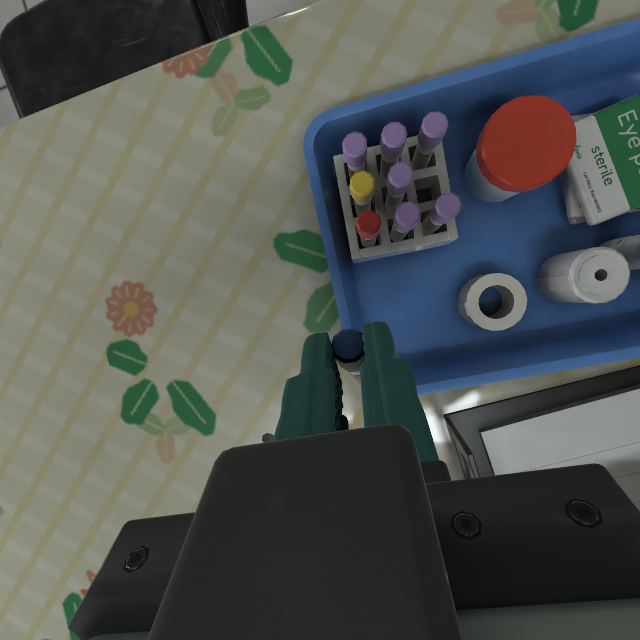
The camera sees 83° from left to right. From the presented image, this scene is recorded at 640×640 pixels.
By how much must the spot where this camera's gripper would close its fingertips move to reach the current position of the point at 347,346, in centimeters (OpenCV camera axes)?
(-0.2, -0.4, -0.7)

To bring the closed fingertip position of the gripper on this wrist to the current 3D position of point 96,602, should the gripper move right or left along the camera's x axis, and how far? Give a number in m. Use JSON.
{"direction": "left", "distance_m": 0.053}

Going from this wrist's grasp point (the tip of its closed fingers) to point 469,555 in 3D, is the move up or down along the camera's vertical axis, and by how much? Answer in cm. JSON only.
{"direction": "down", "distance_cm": 2.1}

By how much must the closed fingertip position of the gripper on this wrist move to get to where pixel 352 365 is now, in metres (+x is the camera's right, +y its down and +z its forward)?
(0.000, 0.004, -0.004)

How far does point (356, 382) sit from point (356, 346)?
55mm

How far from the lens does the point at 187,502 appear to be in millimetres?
353

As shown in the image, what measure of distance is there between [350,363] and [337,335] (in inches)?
0.51

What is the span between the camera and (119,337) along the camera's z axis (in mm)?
350

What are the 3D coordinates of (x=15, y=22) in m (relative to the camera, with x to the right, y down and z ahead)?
(-0.531, -0.519, 0.630)

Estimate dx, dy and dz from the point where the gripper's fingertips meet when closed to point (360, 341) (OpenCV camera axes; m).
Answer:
(0.003, -0.006, -0.007)

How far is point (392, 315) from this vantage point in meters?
0.31

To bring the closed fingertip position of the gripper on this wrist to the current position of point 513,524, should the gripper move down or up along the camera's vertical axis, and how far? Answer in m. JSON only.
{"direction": "down", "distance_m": 0.018}

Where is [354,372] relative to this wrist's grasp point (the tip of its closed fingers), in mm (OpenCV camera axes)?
(3, 10, 16)

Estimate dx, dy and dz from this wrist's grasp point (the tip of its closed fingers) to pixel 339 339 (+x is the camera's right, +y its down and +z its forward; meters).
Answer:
(-0.006, -0.007, -0.005)

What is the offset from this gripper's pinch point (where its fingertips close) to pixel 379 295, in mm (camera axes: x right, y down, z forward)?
(37, -36, 154)

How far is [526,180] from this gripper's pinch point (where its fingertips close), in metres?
0.17

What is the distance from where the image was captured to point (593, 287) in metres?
0.24

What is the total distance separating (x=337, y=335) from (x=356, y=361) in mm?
14

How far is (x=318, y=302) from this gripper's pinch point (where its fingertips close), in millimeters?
168

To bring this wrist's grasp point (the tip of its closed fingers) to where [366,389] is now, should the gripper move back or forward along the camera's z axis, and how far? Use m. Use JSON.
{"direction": "back", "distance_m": 0.044}
